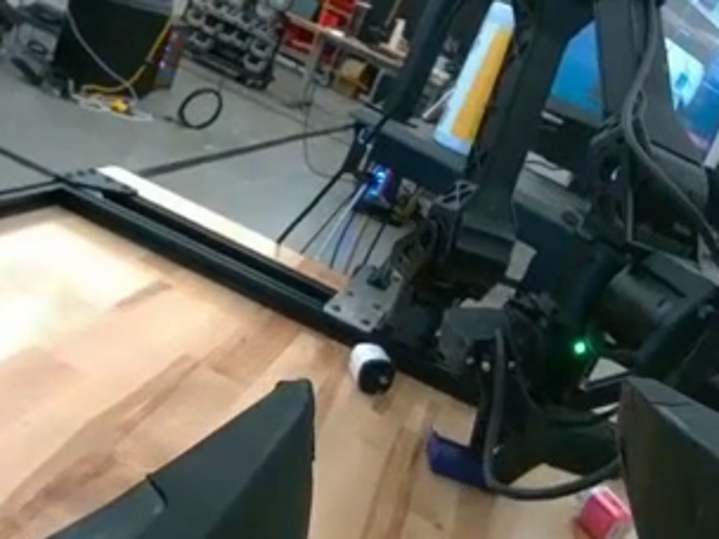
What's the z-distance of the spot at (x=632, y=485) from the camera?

9.7 cm.

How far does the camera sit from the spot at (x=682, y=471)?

8.4 cm.

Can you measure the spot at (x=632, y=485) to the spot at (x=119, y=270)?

63.0 cm.

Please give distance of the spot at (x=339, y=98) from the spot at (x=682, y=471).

551.1 cm.

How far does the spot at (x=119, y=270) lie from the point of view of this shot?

67.8 cm.

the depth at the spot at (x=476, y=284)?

68.5 cm.

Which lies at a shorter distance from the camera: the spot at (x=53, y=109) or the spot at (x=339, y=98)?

The spot at (x=53, y=109).

